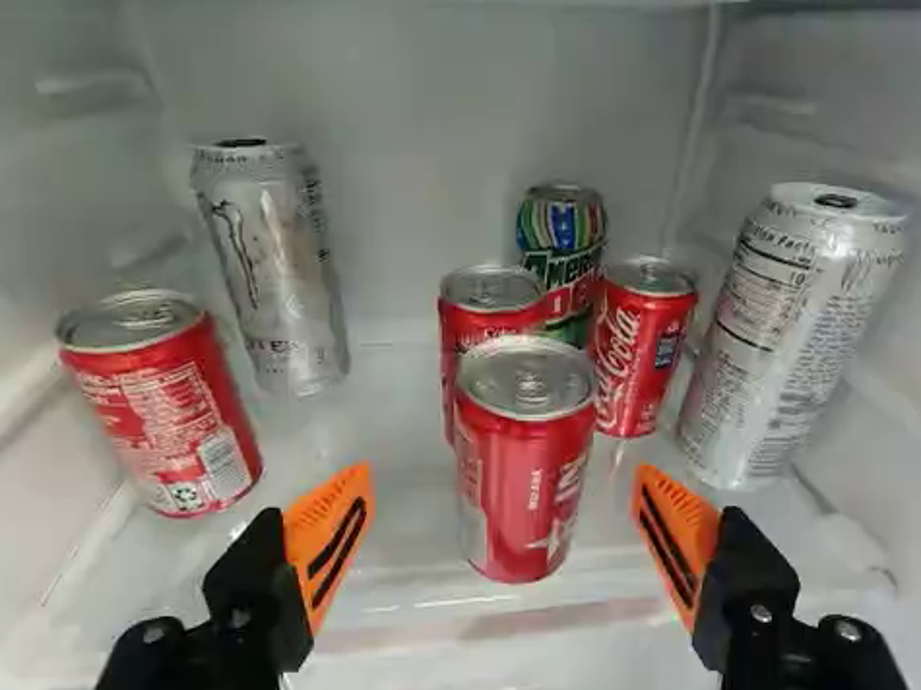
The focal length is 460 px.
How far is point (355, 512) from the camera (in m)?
0.167
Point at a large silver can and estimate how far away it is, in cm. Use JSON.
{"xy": [790, 342], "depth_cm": 20.7}
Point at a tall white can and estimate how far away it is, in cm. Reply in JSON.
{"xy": [276, 276], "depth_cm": 26.5}
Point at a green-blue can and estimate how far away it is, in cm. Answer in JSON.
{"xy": [563, 249], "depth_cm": 32.3}
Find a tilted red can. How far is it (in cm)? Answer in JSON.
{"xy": [167, 417], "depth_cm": 20.1}
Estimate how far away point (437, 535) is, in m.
0.240
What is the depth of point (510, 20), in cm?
29.6
